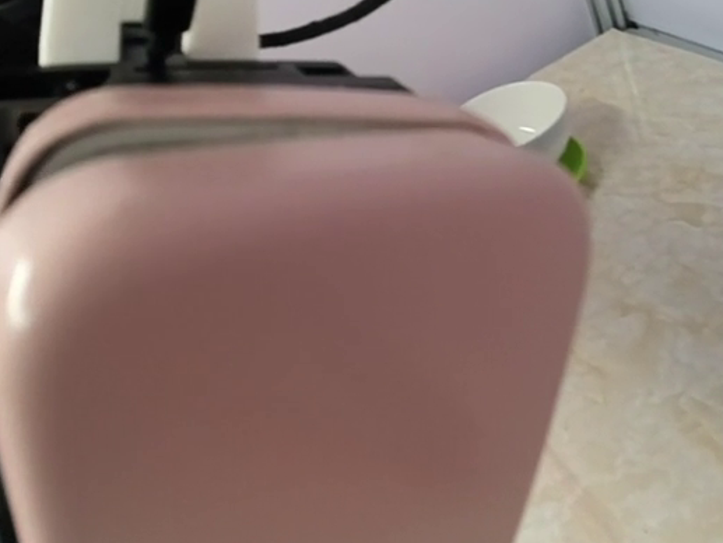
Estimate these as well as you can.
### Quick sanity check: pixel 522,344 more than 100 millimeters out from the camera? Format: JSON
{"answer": false}

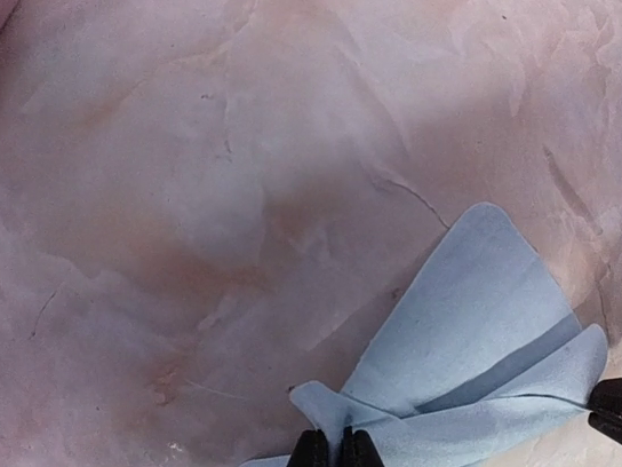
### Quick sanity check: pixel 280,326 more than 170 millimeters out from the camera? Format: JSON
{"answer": false}

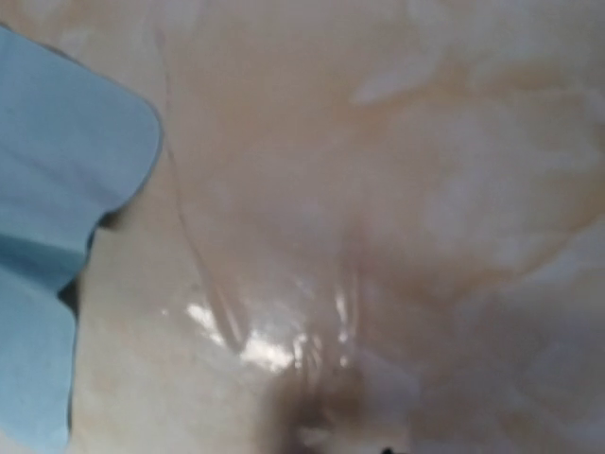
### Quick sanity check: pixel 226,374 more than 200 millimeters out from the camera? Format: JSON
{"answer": false}

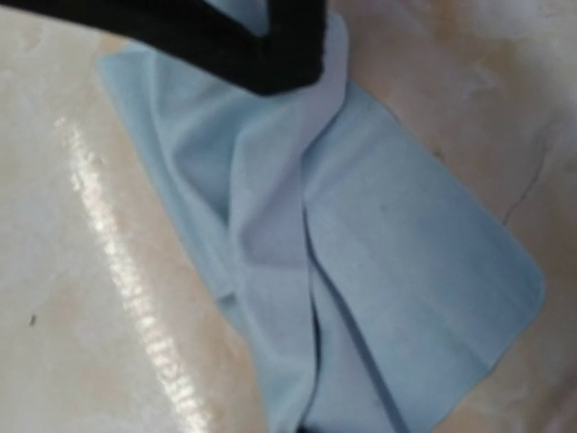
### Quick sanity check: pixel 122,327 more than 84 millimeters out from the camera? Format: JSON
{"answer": true}

